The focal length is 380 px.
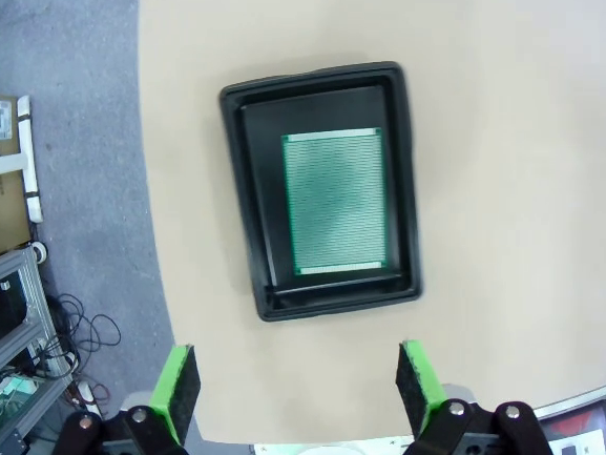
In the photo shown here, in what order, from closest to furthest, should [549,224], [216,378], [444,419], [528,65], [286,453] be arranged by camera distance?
[444,419] → [528,65] → [549,224] → [216,378] → [286,453]

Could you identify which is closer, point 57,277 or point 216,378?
point 216,378

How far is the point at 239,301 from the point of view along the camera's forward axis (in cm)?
33.6

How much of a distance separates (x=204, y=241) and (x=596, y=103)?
404mm

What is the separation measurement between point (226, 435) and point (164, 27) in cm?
42.2

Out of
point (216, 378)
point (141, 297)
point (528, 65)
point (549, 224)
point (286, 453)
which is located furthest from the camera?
point (141, 297)

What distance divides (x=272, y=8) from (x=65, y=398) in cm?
191.4

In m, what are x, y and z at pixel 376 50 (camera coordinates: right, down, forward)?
(0.060, -0.143, 0.279)

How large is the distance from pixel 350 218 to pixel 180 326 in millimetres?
192

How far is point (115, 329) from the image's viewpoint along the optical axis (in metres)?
1.33

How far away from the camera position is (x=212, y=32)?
0.28 metres

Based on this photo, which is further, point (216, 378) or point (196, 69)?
point (216, 378)

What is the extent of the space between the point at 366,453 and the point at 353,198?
0.47 meters

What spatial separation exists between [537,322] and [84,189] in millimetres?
1363

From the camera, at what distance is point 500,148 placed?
11.67 inches

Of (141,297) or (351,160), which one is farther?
(141,297)

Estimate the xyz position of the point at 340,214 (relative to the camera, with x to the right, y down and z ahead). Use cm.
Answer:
(3.1, -1.0, 31.2)

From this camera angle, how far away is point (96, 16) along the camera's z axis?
3.402 ft

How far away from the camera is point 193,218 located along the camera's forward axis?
1.043 feet

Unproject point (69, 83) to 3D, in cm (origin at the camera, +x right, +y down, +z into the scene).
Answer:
(-82.9, -51.8, 109.9)

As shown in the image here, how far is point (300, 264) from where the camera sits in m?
0.32

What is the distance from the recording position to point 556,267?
0.32 meters

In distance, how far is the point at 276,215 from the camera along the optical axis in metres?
0.31
